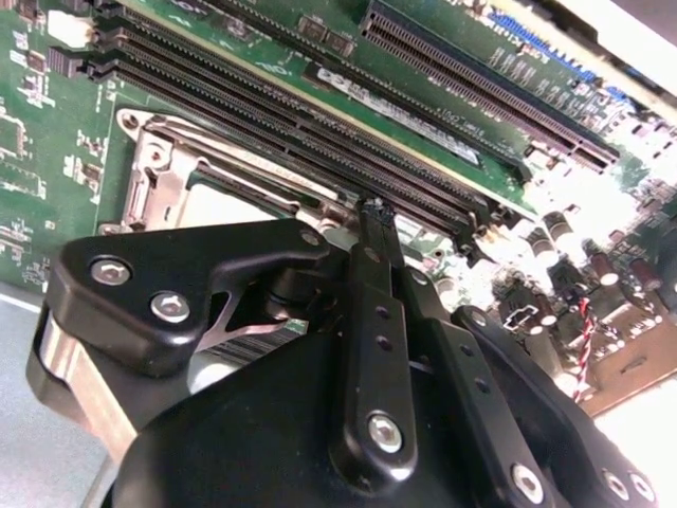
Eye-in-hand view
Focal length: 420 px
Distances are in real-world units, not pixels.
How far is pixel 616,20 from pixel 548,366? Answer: about 155mm
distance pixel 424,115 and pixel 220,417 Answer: about 107mm
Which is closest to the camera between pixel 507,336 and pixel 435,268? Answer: pixel 507,336
